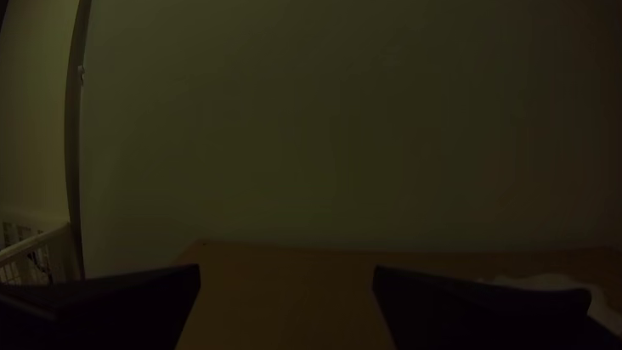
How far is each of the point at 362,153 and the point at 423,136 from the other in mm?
133

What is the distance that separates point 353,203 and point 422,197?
14.7 centimetres

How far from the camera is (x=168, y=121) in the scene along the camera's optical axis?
1.814 feet

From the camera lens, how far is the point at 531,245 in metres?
0.592

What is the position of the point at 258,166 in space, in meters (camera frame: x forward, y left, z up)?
(0.567, 0.101, 0.018)

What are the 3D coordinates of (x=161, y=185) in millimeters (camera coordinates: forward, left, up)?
(570, 318, -19)

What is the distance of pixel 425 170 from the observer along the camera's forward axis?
0.571 m

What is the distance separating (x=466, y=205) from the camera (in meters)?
0.580

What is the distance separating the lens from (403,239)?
0.589m

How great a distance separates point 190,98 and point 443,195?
0.557 m

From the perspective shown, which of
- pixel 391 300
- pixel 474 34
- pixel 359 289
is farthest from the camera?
pixel 474 34

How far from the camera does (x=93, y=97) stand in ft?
1.782

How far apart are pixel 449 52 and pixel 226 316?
0.631 meters

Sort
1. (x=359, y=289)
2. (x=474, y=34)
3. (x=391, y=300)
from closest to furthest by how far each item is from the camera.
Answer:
(x=391, y=300), (x=359, y=289), (x=474, y=34)

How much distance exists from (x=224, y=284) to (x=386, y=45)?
1.722ft

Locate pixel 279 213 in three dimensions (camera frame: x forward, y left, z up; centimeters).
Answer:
(57.9, 6.3, -7.7)

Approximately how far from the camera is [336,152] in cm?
56.5

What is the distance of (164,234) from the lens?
584 mm

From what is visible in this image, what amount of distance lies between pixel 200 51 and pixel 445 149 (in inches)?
21.28

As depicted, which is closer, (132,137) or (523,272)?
(523,272)

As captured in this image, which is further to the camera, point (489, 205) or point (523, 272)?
point (489, 205)

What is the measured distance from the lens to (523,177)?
1.876 ft
